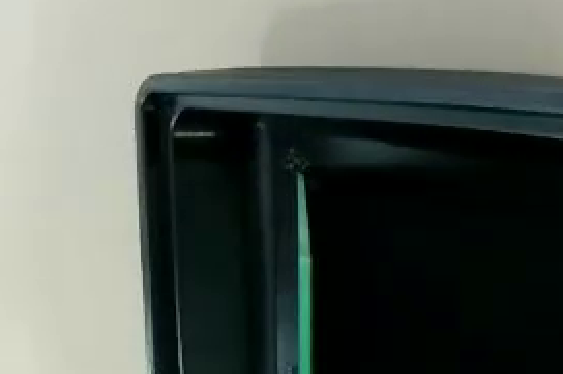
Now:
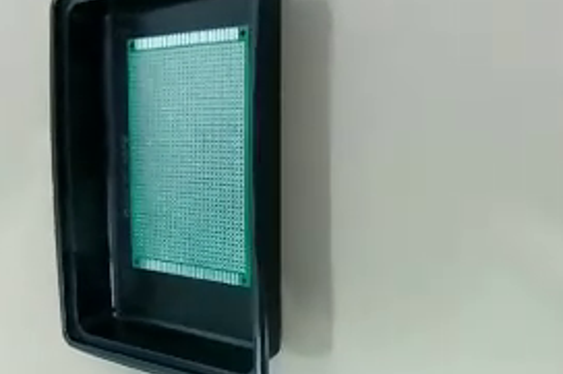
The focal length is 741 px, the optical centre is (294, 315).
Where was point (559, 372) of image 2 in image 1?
out of view
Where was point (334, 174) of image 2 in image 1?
out of view
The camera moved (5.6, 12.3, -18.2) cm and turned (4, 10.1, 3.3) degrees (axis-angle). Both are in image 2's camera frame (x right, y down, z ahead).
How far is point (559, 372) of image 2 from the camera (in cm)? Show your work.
Same point in image 1: out of view, so can't triangulate
Estimated depth ≈ 26.4 cm
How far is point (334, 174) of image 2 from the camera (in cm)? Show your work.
Same point in image 1: out of view, so can't triangulate
Estimated depth ≈ 30.5 cm
